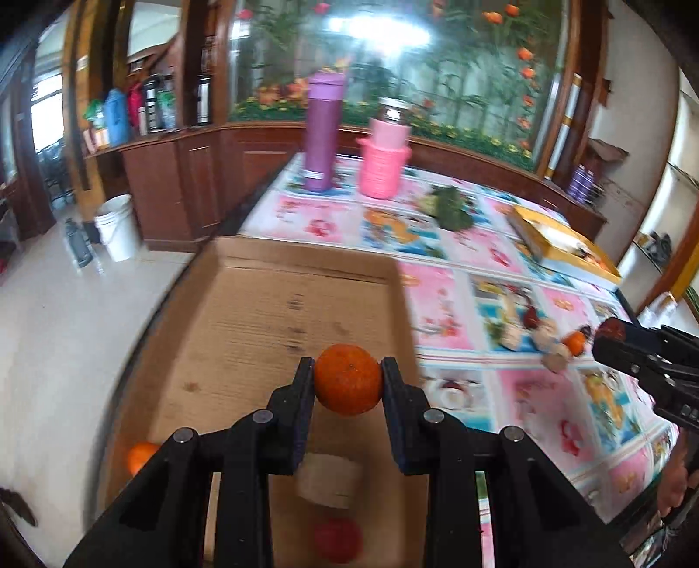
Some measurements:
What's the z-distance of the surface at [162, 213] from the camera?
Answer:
Approximately 48.9 inches
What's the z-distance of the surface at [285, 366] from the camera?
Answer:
Approximately 8.4 inches
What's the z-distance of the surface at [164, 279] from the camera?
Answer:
Approximately 49.6 inches
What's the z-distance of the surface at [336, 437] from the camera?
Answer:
Approximately 6.9 inches
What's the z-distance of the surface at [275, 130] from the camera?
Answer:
Approximately 43.6 inches
